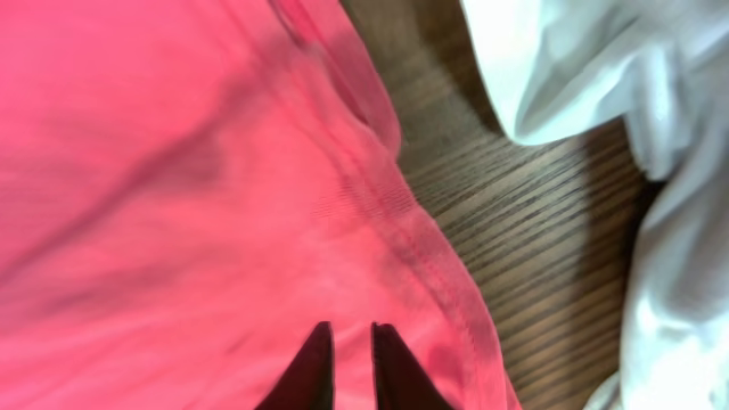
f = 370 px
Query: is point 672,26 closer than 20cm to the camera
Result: yes
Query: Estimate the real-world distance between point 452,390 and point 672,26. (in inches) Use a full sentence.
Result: The distance separating point 452,390 and point 672,26 is roughly 5.2in.
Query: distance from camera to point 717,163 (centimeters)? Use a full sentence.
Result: Point 717,163 sits 9.7cm from the camera.
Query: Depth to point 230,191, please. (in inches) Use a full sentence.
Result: The distance between the lens and point 230,191 is 4.3in.
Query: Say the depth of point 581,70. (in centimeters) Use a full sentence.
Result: Point 581,70 sits 10.1cm from the camera.
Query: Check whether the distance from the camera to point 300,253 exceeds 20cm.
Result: no
